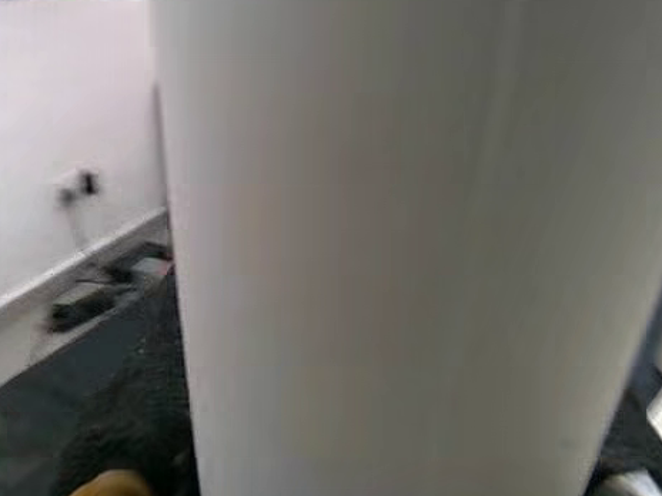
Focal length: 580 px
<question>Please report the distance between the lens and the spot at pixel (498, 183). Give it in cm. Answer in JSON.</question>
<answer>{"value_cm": 4.6}</answer>
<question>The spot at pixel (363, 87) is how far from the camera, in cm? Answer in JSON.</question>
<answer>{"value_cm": 4.4}</answer>
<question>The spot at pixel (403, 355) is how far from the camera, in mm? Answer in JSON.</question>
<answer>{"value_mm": 52}</answer>
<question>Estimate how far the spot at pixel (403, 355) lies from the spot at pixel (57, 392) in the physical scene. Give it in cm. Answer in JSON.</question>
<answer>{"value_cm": 29.6}</answer>
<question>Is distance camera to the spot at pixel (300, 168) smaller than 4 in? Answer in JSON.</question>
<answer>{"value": true}</answer>
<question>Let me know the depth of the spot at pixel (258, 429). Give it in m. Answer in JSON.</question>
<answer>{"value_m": 0.060}</answer>
